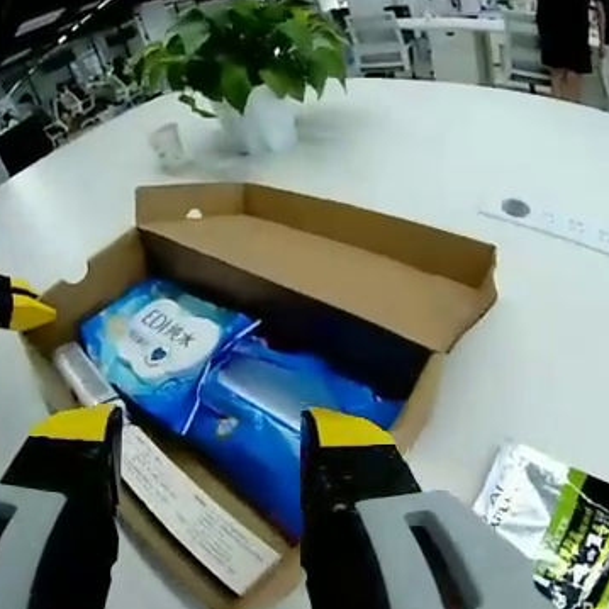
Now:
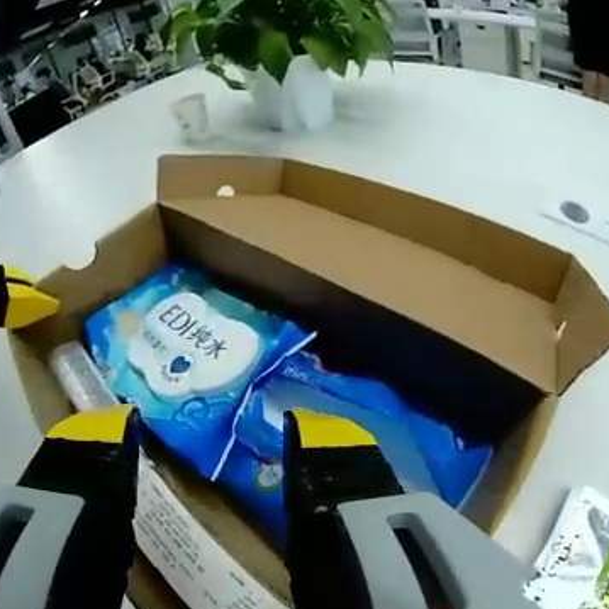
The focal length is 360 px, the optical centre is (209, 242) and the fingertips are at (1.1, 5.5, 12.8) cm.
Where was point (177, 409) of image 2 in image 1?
[156, 387]
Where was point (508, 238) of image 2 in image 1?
[437, 237]
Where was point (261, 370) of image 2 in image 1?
[218, 349]
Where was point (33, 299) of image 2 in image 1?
[33, 308]
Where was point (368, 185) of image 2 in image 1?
[317, 202]
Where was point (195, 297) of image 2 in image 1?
[170, 302]
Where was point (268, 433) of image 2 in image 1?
[223, 392]
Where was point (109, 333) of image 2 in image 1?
[101, 335]
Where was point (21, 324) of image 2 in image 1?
[26, 328]
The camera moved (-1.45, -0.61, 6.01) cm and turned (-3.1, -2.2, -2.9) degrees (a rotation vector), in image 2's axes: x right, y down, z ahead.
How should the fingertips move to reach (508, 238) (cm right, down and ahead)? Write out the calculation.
Match in image 1: (437, 237)
Lens distortion: too large to triangulate
Estimated depth ≈ 19.8 cm
Right of the camera ≈ 22.1 cm
Down from the camera ≈ -0.4 cm
From the fingertips = (right, down, depth) - fingertips = (22.1, -0.4, 19.8) - (1.1, 5.5, 12.8) = (21.0, -5.9, 7.0) cm
Would the fingertips close on that exact spot? no
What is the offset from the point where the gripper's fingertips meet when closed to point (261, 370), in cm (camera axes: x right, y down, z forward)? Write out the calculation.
Match in image 1: (218, 349)
Lens distortion: small
Corrected for the turn = (218, 349) rotated by (3.1, 2.2, 2.9) degrees = (227, 329)
Shift in y = 329 - 370 = -41 px
Pixels from centre = 329 - 242 = 87 px
Depth = (focal length · move down - pixels from centre · move ahead) / shift = (360 · (-0.61) - 87 · 6.01) / (-41) = (-219.6 - 522.87) / (-41) = -742.47 / (-41) = 18.1 cm
Right of the camera ≈ 2.7 cm
Down from the camera ≈ 6.7 cm
From the fingertips = (right, down, depth) - fingertips = (2.7, 6.7, 18.1) - (1.1, 5.5, 12.8) = (1.6, 1.2, 5.3) cm
Would the fingertips close on that exact spot? no
